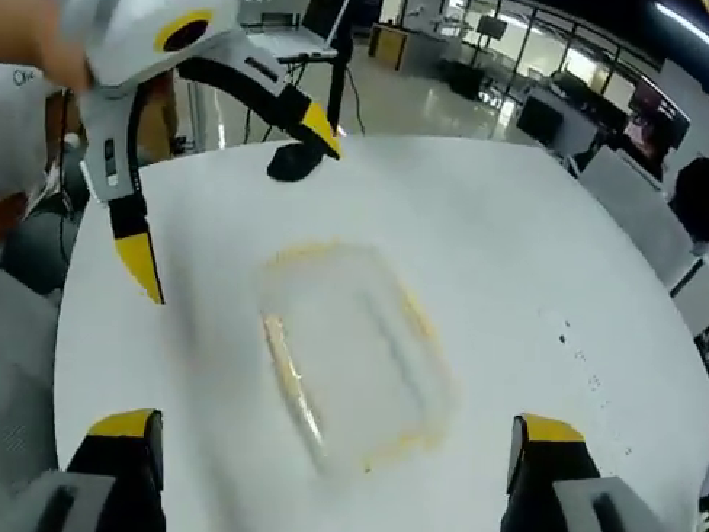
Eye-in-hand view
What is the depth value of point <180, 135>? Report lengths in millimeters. I'd estimate 1782mm.
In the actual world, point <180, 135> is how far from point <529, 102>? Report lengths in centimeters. ~398.6cm
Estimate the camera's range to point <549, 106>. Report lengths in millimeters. 2895mm or so.
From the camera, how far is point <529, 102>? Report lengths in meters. Approximately 3.113m.
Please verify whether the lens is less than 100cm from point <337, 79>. yes
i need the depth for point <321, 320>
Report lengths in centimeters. Depth: 29.7cm.
